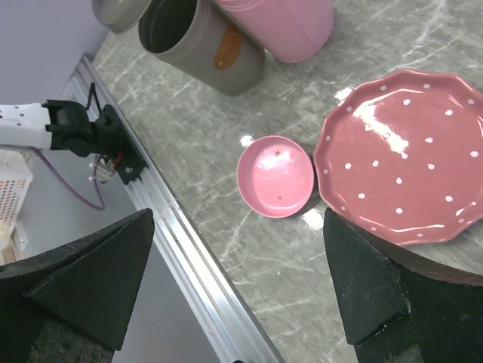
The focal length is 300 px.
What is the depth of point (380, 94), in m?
0.358
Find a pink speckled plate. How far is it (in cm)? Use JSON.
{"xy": [398, 155], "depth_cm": 34.3}
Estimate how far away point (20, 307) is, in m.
0.064
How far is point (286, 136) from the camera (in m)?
0.432
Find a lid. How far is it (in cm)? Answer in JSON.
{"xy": [119, 15], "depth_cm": 30.8}
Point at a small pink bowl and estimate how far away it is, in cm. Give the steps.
Pixel: (275, 177)
Edge pixels: (247, 148), (303, 205)
Size in the image = √((303 - 247)² + (205 - 148)²) = 80 px
Real size ≈ 11.0 cm
Distance = focal length · real size / size in the image = 300 · 11.0 / 80 = 41.2 cm
